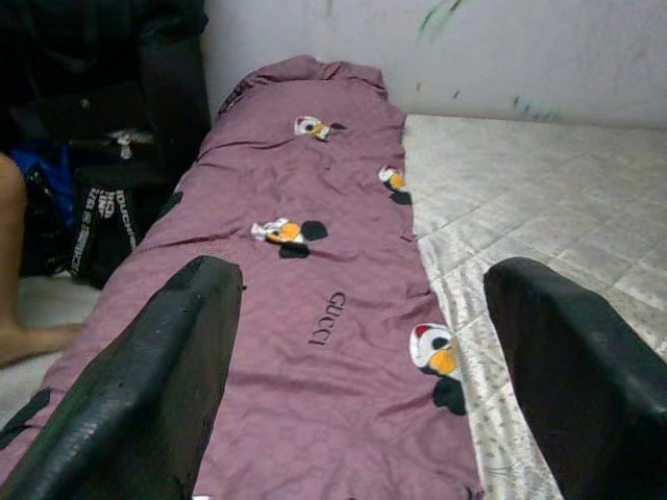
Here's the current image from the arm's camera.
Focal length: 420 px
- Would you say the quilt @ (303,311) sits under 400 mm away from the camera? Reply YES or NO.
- NO
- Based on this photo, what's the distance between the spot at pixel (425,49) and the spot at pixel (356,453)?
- approximately 1170 mm
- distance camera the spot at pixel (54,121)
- approximately 1065 mm
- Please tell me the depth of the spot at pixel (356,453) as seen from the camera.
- approximately 391 mm
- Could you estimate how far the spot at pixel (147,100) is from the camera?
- approximately 1018 mm
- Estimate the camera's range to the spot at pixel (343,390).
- approximately 496 mm
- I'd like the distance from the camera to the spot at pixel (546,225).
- approximately 833 mm
